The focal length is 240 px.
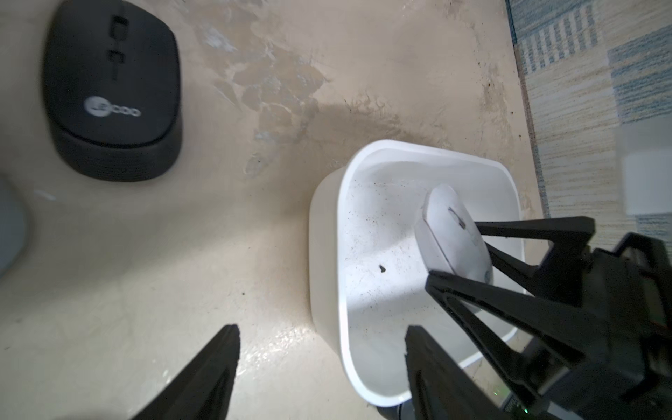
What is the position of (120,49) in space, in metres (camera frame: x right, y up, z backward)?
(-0.110, 0.078, -0.126)

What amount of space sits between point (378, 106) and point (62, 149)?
236mm

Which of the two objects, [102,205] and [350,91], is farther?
[350,91]

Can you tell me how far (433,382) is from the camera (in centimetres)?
7.5

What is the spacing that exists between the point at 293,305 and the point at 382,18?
0.949 feet

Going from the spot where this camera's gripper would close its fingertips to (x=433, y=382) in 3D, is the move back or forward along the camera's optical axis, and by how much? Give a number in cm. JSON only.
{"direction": "back", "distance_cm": 2.0}

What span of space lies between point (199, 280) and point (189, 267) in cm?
1.0

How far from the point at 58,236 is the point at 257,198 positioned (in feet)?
0.345

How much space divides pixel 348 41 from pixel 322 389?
297 mm

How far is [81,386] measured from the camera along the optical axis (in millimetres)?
123

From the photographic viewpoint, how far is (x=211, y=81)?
0.544 ft

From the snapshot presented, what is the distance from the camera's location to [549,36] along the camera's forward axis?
452 mm

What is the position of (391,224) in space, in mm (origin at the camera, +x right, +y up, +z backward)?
(67, -19, -242)

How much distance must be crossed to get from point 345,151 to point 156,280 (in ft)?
0.555

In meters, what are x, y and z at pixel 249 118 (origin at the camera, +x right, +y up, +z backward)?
(-0.057, 0.061, -0.177)

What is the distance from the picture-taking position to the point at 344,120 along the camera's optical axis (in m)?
0.223

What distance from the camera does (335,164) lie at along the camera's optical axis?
0.700ft

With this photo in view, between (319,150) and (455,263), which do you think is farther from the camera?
(319,150)

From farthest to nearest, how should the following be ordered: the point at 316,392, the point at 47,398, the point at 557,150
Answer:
the point at 557,150 > the point at 316,392 > the point at 47,398

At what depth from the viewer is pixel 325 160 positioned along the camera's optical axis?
0.208 m

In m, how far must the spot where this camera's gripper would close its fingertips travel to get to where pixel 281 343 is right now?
0.101

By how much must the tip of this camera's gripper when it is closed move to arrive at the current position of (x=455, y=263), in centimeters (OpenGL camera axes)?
(8.3, 1.5, -5.5)

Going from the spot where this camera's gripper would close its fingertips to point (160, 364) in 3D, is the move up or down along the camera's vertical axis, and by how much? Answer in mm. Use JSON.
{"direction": "down", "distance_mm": 40}

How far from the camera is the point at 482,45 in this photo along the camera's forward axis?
37.1 cm

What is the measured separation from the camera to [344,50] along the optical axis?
8.97 inches

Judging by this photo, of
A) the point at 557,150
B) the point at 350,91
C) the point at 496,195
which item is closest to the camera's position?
the point at 350,91

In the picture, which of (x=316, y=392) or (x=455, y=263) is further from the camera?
(x=316, y=392)
